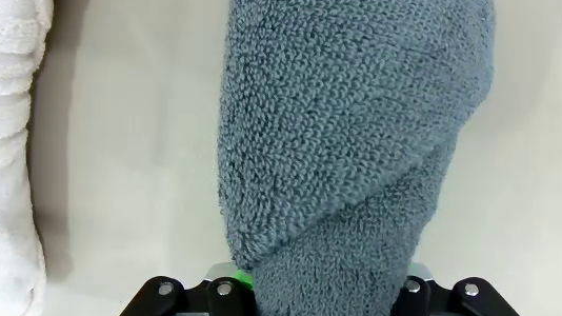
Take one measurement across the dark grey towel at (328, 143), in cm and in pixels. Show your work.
Physical size ≈ 6.0 cm
Opposite edges: (217, 133), (451, 156)
Apparent size = √((451 − 217)² + (156 − 133)²) = 235 px
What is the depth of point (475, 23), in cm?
8.6
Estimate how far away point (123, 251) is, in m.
0.181
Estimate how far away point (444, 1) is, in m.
0.081
